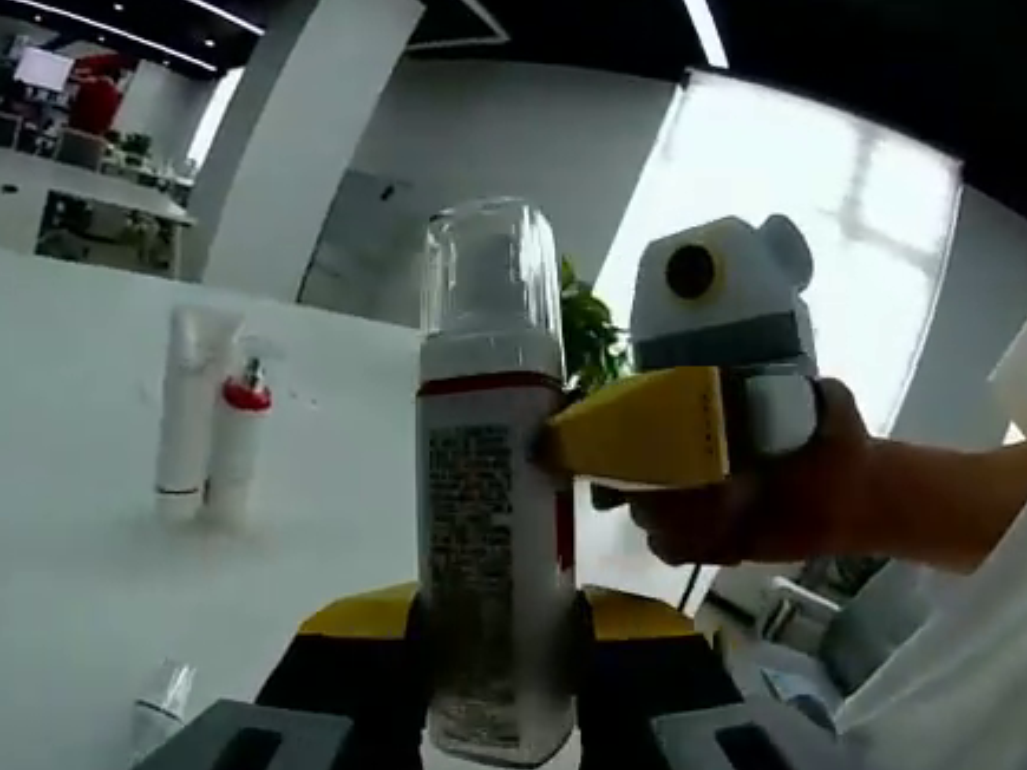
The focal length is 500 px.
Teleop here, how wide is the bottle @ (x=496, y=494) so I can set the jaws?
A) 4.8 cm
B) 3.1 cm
B

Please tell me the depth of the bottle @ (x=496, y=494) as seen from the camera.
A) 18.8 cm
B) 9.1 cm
B

